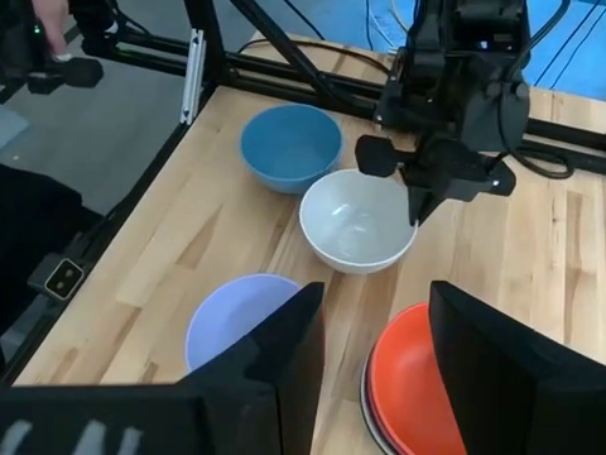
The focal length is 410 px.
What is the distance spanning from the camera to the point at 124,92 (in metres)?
2.100

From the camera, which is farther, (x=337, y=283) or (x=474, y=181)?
(x=337, y=283)

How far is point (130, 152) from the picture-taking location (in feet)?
6.181

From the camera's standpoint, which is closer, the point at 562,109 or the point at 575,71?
the point at 562,109

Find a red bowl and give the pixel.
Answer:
(418, 378)

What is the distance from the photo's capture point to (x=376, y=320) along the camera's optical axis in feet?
1.713

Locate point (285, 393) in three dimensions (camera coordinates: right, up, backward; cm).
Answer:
(-0.2, -2.5, -6.3)

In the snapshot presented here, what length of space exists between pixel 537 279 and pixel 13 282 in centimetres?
93.7

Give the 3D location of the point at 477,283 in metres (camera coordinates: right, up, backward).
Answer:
(0.241, -0.077, -0.540)

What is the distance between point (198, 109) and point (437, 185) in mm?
488

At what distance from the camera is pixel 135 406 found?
1.43 inches

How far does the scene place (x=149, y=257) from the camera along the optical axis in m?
0.591

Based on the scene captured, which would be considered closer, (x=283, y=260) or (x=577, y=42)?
(x=283, y=260)

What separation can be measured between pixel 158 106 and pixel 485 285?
74.23 inches

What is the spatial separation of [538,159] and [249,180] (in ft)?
1.576

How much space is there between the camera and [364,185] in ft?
1.876

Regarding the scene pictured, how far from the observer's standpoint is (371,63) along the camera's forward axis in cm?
78.9

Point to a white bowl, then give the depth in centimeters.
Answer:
(355, 226), 58.1 centimeters

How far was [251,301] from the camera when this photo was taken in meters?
0.489
